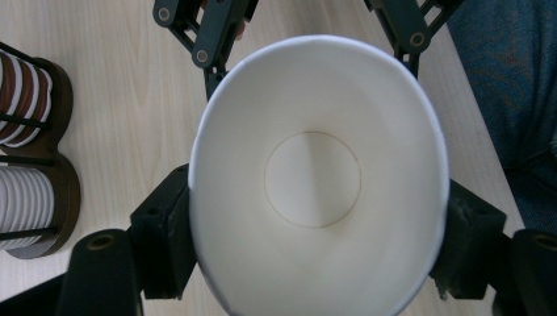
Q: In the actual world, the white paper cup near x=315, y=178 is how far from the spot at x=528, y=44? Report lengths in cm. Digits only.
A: 22.7
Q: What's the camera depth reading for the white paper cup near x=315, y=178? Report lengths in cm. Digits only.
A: 14.7
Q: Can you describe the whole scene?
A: The open end of an empty white cup fills the middle of the view, with dark gripper parts on both sides and above it. Below is a pale wood-grain surface, with a dark holder of stacked round items at the left edge. Blue denim-like fabric is visible at the upper right.
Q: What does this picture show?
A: A gripper holds an empty white cup, seen from above, over a light wood-grain surface.
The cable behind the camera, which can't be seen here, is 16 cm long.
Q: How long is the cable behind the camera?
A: The cable is 16 cm long.
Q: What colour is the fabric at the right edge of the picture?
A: It is blue.
